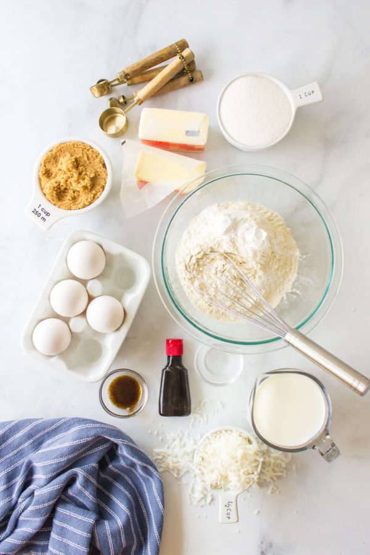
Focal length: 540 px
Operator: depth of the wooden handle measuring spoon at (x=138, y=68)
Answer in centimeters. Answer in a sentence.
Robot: From the look of it, the wooden handle measuring spoon at (x=138, y=68) is 66.5 cm from the camera.
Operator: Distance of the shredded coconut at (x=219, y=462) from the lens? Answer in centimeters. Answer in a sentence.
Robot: The shredded coconut at (x=219, y=462) has a depth from the camera of 63.5 cm.
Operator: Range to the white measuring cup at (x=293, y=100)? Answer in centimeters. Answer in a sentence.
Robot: From the viewpoint of this photo, the white measuring cup at (x=293, y=100) is 63.4 cm away.
